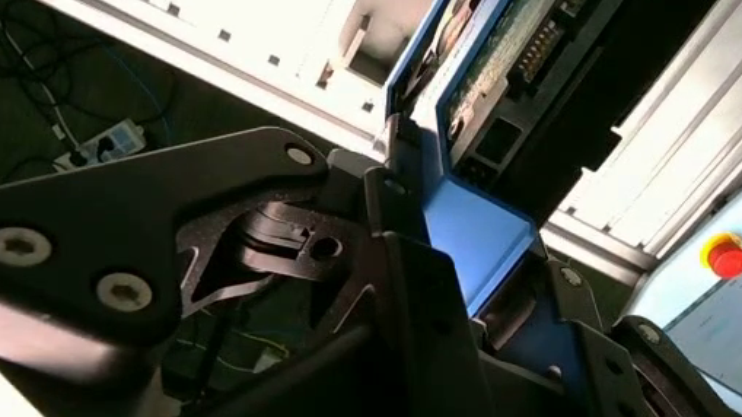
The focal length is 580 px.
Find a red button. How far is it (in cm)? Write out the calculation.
Location: (726, 258)
Edge pixels: (715, 272), (740, 247)
Apparent span = √((740 − 715)² + (272 − 247)²) = 35 px
True span ≈ 2.7 cm
Distance = focal length × true span / apparent span = 580 × 2.7 / 35 = 44.7 cm
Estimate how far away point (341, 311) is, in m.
0.099
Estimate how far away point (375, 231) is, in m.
0.101
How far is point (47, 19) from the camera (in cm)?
123.8
